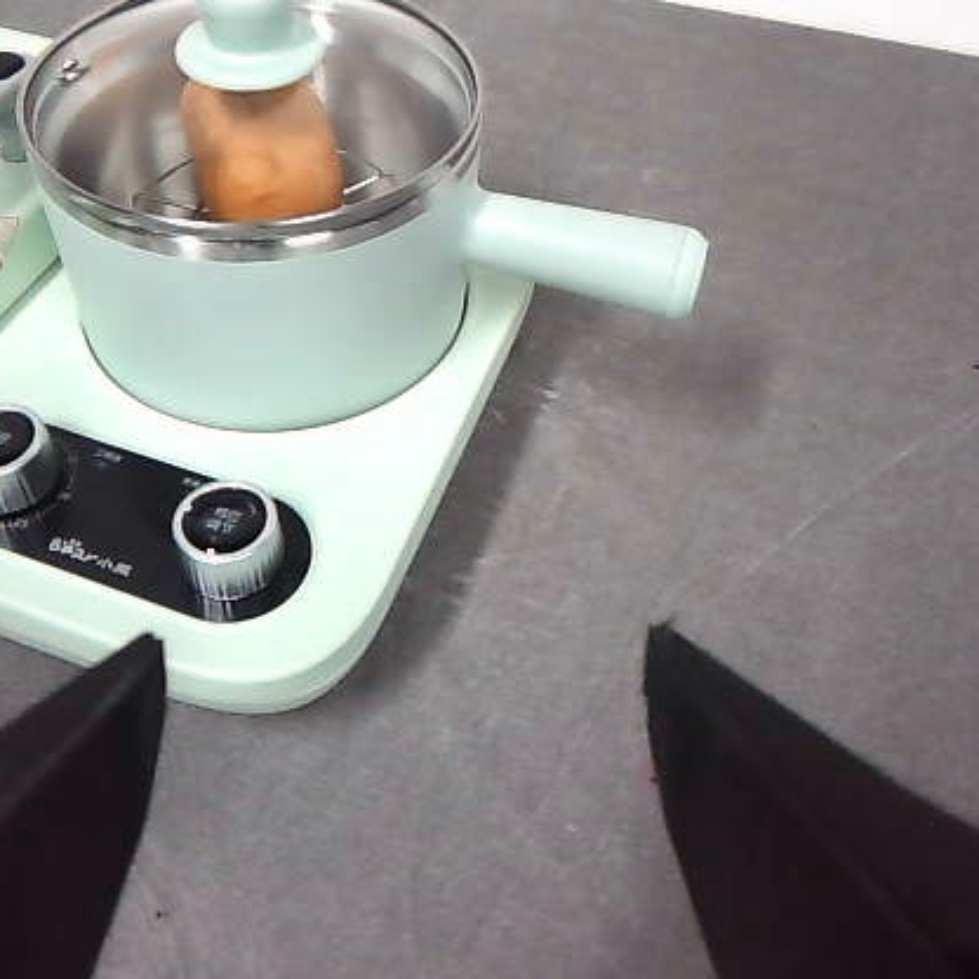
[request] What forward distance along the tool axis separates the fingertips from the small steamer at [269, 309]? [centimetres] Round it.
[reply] It's 22 cm.
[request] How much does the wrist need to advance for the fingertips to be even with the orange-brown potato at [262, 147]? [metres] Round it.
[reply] I'd say 0.27 m.
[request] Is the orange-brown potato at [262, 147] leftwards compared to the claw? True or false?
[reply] True.
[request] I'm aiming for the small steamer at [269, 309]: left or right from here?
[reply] Going by the photo, left.
